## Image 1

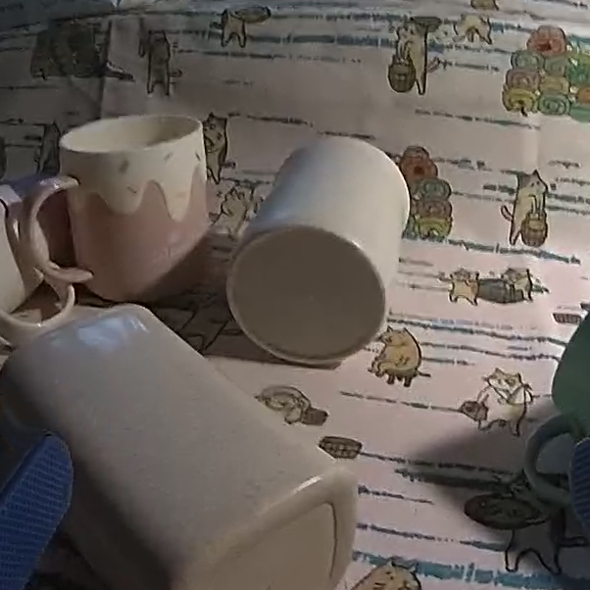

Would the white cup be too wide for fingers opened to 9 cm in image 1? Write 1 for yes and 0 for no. 0
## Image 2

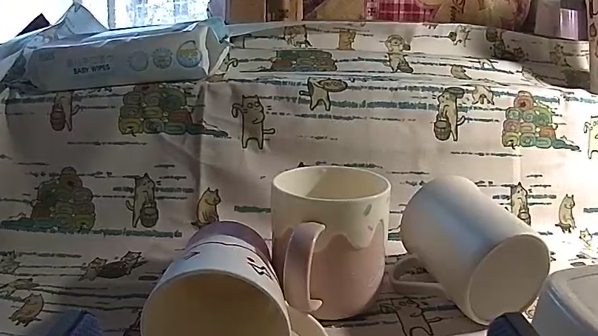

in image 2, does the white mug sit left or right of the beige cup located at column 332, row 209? left
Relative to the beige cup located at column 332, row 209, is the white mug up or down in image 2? down
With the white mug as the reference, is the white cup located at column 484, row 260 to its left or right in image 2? right
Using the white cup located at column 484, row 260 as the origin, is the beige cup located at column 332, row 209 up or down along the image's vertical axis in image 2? up
